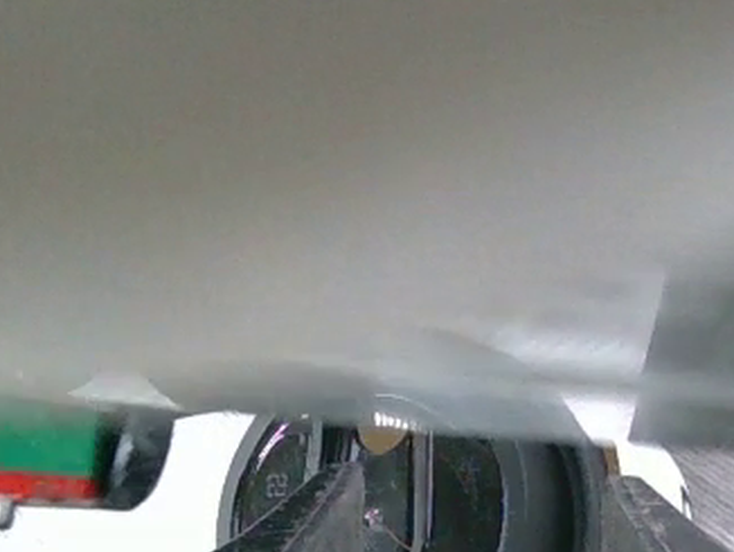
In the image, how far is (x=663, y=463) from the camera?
0.847ft

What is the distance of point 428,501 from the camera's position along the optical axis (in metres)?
0.165

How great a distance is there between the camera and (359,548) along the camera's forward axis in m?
0.140

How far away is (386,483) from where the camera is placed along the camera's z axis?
0.562 ft

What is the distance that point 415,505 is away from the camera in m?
0.167

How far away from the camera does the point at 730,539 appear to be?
0.248 metres

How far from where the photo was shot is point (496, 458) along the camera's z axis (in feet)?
0.524

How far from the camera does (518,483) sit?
156mm

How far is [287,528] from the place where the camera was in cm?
10.8
